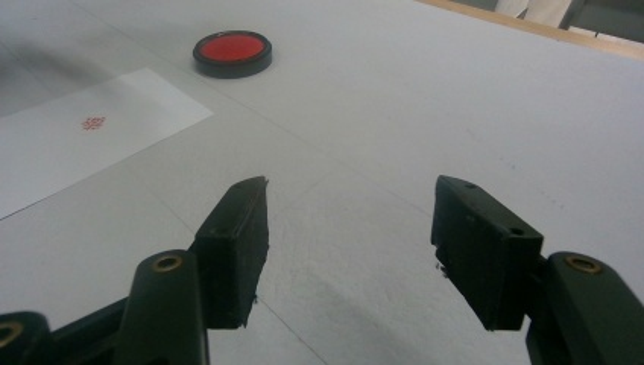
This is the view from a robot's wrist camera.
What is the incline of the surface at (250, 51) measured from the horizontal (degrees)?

1°.

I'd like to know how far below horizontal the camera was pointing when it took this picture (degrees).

46°.

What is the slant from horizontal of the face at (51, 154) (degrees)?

0°.

